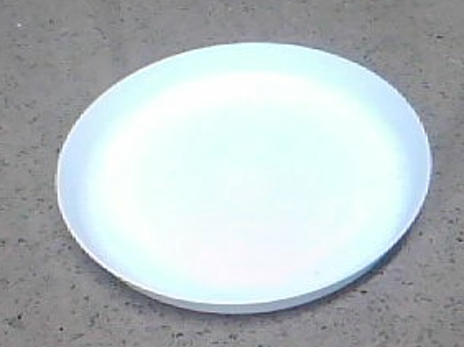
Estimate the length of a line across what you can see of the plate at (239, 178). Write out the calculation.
Actual size ~ 18.0 cm
Edge pixels: (57, 195), (431, 161)
Size in the image = sqrt((431 - 57)**2 + (195 - 161)**2) = 376 px
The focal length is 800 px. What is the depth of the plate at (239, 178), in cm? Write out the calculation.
Distance = focal length * actual size / size in the image = 800 * 18.0 / 376 = 38.3 cm
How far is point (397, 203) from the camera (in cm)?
38.5
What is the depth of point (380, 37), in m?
0.487
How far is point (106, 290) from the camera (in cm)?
37.3
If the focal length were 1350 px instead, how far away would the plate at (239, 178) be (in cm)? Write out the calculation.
Distance = focal length * actual size / size in the image = 1350 * 18.0 / 376 = 64.6 cm
